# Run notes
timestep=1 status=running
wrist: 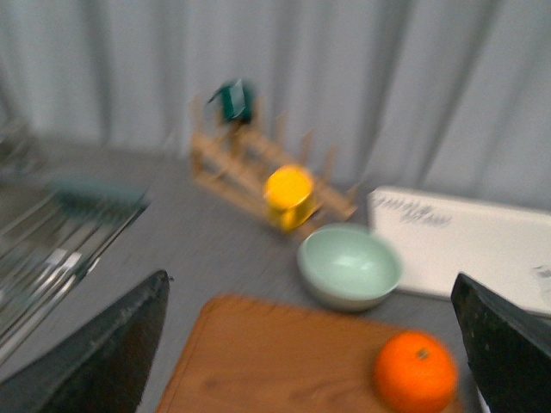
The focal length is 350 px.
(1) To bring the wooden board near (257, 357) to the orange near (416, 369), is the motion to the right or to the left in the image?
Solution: right
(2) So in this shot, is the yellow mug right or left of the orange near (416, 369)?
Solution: left
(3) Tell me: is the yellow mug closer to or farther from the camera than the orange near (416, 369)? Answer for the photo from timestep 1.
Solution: farther
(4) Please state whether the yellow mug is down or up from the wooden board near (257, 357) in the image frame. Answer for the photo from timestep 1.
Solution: up
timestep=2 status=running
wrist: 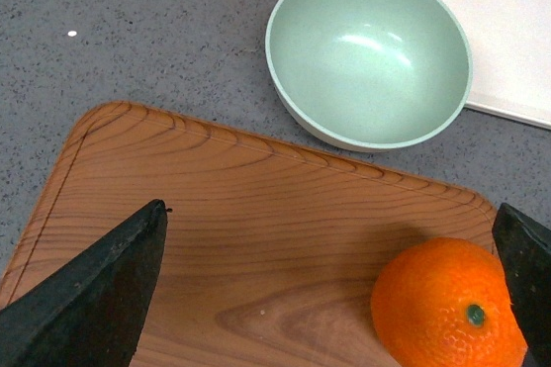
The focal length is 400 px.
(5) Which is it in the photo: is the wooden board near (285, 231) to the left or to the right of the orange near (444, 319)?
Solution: left
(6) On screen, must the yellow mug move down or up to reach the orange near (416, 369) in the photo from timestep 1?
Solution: down
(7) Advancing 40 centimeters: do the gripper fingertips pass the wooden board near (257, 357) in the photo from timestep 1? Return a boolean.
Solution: True
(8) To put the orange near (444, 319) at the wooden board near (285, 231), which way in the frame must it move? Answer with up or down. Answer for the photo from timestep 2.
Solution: up
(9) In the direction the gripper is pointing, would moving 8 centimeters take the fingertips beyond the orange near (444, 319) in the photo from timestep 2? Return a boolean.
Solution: True
